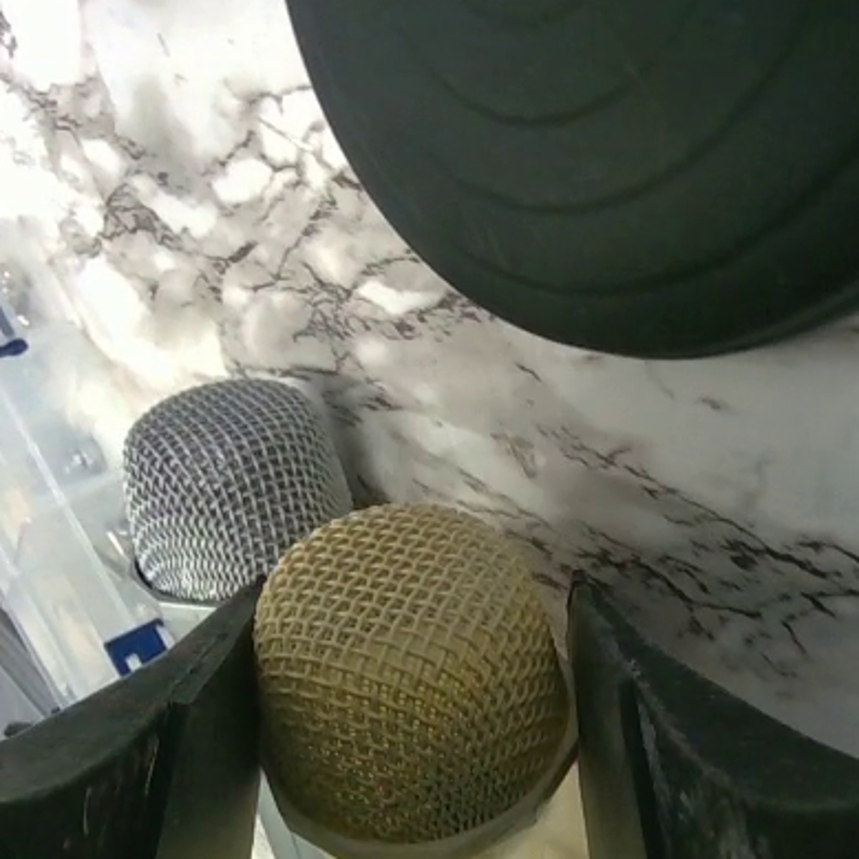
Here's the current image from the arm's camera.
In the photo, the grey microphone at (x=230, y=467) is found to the left of the gripper.
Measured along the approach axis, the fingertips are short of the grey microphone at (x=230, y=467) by one inch.
